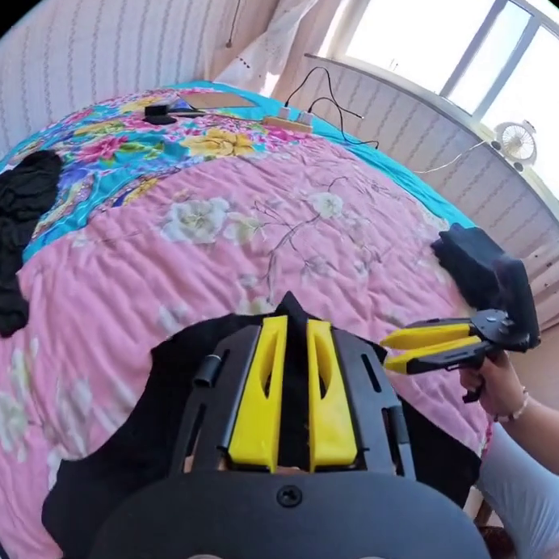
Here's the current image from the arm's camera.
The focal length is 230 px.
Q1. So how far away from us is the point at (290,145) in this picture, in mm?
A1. 704

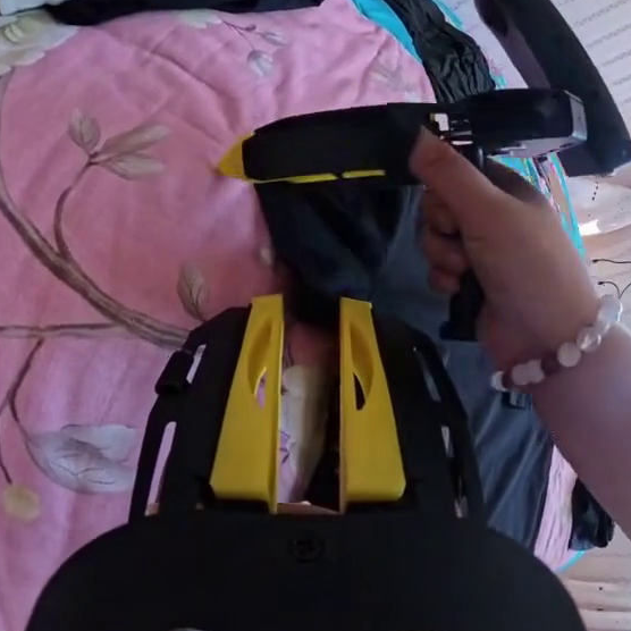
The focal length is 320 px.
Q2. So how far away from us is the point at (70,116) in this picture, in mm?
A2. 132

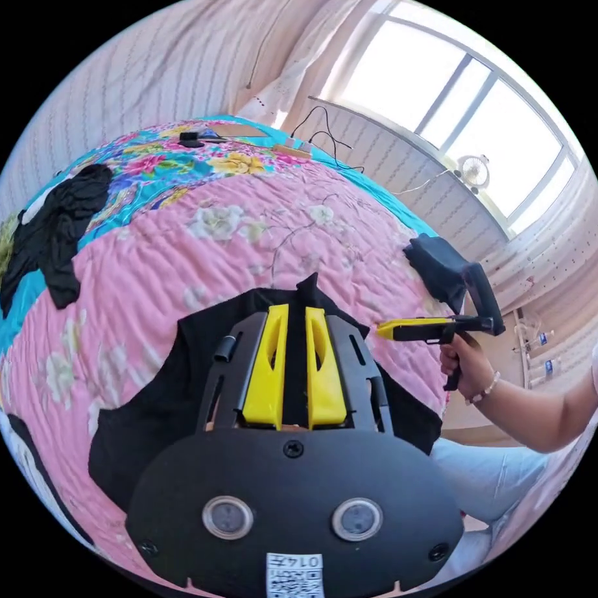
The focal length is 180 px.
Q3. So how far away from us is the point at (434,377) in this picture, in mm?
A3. 335

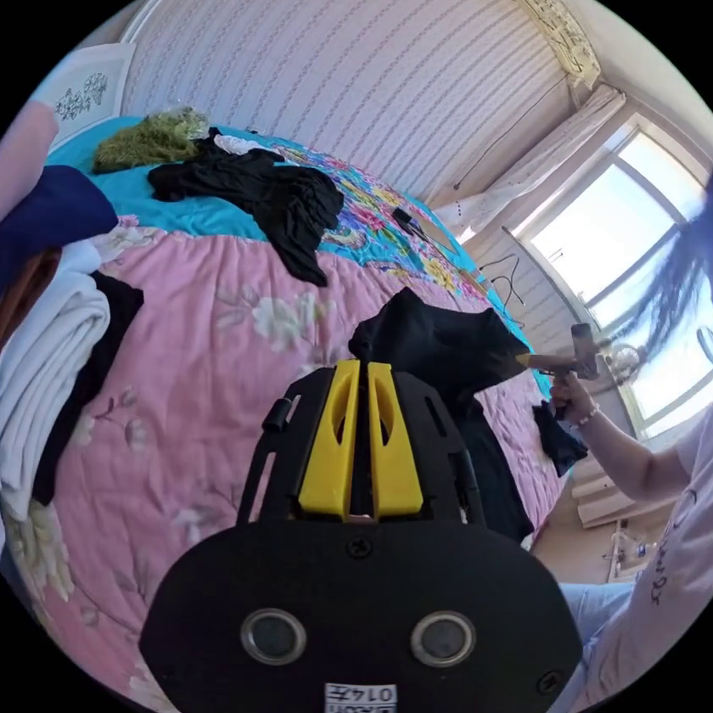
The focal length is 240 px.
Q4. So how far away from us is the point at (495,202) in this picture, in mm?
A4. 1514

